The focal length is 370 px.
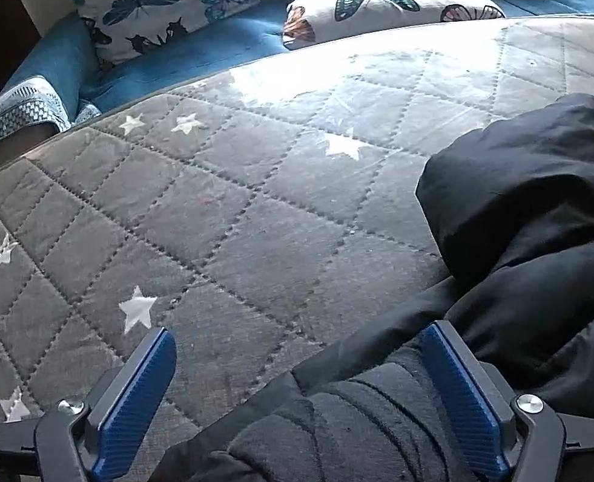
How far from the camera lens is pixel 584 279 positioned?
9.1cm

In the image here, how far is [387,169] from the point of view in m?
0.201

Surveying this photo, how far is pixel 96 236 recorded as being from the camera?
215mm

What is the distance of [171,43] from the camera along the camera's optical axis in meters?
1.086

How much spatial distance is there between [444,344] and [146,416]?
0.085 metres

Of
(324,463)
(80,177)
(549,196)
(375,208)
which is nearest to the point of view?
(324,463)

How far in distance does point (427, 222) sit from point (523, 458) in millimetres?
138

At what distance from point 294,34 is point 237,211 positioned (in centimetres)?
83.9

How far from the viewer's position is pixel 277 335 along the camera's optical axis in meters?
0.163

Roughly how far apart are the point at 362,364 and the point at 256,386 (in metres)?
0.049

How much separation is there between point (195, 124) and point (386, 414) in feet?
0.760

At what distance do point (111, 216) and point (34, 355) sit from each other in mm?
105

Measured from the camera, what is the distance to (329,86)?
0.250 meters

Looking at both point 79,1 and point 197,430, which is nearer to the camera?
point 197,430

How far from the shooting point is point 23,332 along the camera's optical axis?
0.610 feet

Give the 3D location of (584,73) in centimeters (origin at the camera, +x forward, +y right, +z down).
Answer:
(22.0, 24.7, -14.0)

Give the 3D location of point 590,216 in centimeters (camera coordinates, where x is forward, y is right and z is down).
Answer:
(10.4, 10.8, -0.7)

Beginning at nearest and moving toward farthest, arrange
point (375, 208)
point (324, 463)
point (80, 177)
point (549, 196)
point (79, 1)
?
point (324, 463) < point (549, 196) < point (375, 208) < point (80, 177) < point (79, 1)

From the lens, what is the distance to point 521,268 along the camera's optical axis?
0.109 metres

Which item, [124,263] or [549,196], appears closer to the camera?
[549,196]

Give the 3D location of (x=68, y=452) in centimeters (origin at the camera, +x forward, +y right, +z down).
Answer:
(5.2, -4.4, 4.2)

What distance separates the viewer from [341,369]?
0.134 metres

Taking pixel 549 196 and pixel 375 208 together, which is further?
pixel 375 208
